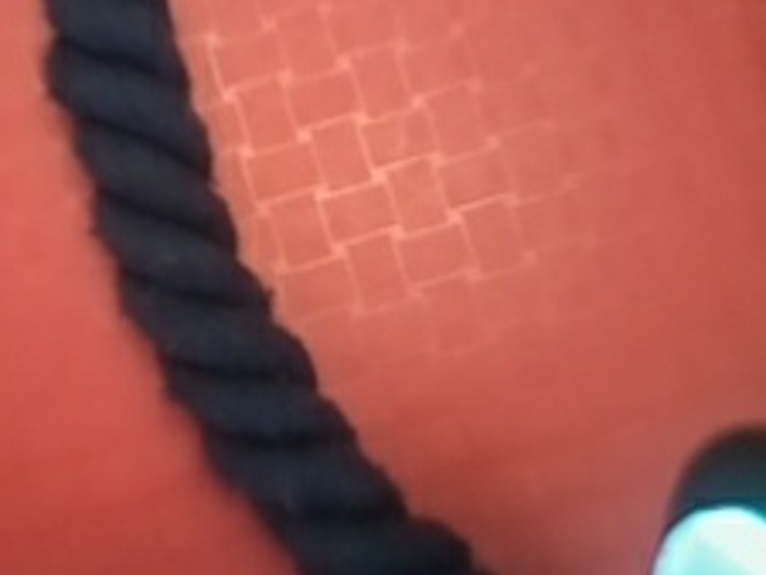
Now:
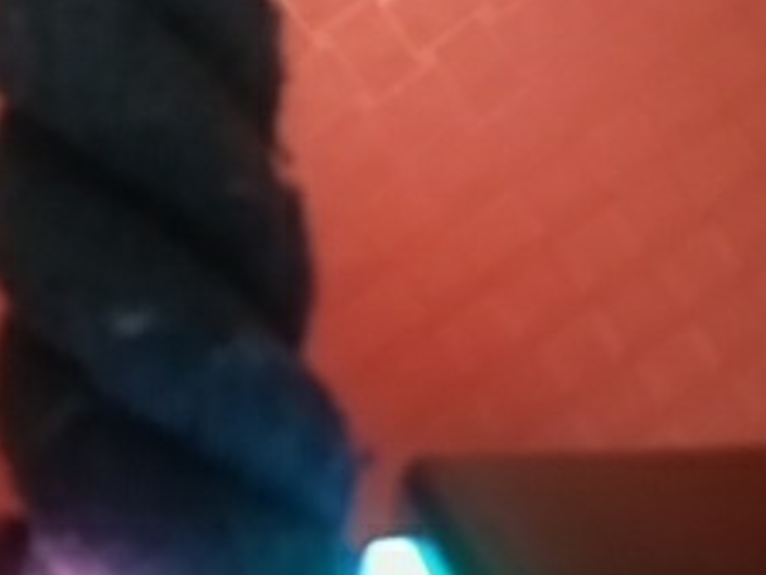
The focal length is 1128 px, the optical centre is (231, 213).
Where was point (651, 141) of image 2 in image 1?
[501, 374]
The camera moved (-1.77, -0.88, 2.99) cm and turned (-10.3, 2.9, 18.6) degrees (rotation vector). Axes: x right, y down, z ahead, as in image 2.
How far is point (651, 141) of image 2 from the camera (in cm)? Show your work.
Match in image 1: (501, 374)
Lens distortion: small
With the camera's turn undone = (501, 374) rotated by (10.3, -2.9, -18.6) degrees = (446, 89)
Shift in x = 446 - 651 = -205 px
Pixels from centre = 446 - 231 = 215 px
Depth = (focal length * move right - pixels from centre * move ahead) / shift = (1128 * (-1.77) - 215 * 2.99) / (-205) = (-1996.56 - 642.85) / (-205) = -2639.41 / (-205) = 12.9 cm
